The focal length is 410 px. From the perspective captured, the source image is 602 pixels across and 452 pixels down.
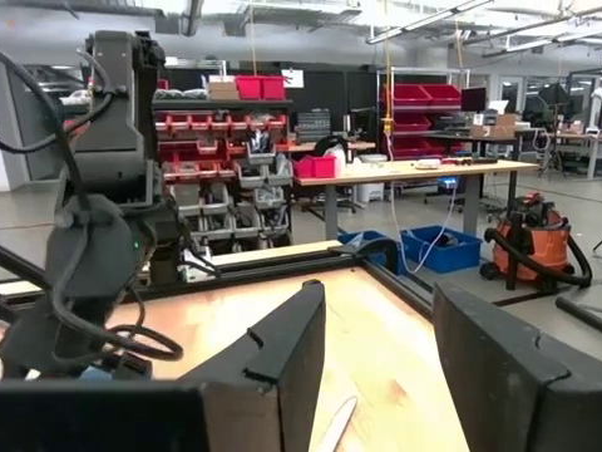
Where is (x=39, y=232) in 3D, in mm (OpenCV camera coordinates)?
(-2424, 65, 3981)

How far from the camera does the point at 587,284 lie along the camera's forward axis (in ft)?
8.189

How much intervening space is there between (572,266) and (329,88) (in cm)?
315.7

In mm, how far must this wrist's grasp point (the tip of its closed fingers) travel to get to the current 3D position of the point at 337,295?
593

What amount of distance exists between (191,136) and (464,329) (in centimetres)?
233.7

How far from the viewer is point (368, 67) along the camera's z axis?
15.415 feet

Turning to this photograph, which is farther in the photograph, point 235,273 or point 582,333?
point 582,333

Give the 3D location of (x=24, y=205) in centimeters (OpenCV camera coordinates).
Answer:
(-320.6, -24.0, 499.3)

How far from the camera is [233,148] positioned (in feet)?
7.468

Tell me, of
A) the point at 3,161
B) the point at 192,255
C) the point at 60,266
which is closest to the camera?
the point at 60,266

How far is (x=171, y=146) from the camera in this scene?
229.5 centimetres

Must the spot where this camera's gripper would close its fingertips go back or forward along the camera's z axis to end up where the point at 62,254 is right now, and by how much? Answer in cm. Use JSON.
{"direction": "forward", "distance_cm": 20.1}

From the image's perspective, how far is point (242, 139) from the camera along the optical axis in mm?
2292

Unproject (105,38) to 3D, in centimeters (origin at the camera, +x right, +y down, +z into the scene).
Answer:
(-21.9, -21.2, 47.7)

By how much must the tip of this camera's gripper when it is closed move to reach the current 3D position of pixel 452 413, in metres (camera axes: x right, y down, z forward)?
(0.134, 0.173, 0.291)

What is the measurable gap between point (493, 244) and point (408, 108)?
2.320 meters

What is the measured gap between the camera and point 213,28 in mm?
5130

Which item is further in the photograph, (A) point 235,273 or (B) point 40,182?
(B) point 40,182

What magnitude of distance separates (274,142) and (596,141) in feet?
16.797

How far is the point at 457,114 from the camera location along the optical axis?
14.974ft

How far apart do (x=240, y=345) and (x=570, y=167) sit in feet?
22.611

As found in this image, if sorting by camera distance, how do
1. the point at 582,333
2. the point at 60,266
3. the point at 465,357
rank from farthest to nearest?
the point at 582,333, the point at 60,266, the point at 465,357

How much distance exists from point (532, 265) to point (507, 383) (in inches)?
107.20

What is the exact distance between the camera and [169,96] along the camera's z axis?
2.249 metres

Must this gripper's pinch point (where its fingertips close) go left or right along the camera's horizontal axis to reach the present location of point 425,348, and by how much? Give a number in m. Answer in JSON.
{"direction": "right", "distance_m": 0.143}

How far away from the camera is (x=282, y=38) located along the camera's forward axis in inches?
203.94

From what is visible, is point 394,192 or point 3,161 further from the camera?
point 3,161
